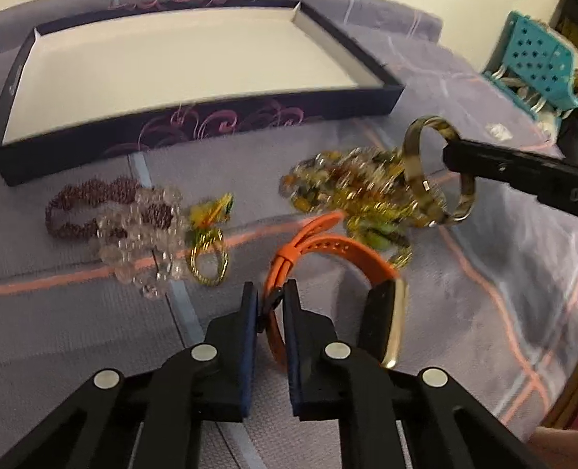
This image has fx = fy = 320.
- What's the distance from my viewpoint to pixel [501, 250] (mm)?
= 195
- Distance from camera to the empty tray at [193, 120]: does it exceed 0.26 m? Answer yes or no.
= no
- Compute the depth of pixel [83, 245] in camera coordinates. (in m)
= 0.129
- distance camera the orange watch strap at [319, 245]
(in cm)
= 14.5
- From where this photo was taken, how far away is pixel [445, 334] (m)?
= 0.149
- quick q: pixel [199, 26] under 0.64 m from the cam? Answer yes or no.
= yes
